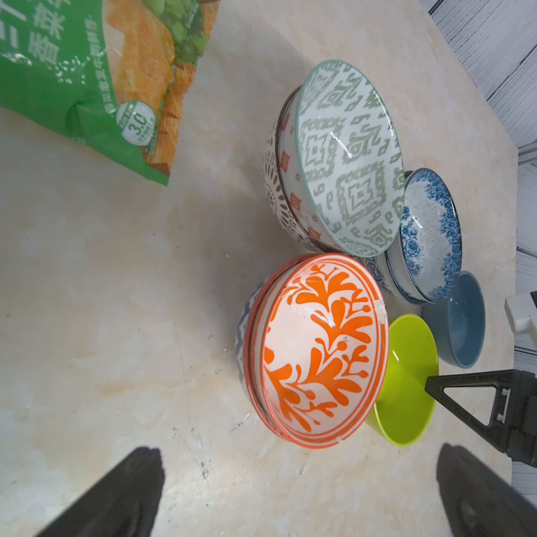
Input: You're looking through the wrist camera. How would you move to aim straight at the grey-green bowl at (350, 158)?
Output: 5.1 cm right; 6.1 cm up
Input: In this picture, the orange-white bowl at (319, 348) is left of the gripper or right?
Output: right
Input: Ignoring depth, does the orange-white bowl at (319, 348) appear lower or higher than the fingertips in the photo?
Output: higher
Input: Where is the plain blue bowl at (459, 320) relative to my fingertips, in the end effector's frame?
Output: 23.6 cm right; 14.4 cm down; 28.6 cm forward
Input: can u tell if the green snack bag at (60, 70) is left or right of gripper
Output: left
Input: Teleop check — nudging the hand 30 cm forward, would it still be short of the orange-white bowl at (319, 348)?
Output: no
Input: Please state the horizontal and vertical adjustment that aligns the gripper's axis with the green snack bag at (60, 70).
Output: 10.3 cm left; 10.7 cm up
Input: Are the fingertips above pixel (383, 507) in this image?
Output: yes
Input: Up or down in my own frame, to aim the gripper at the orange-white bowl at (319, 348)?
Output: down
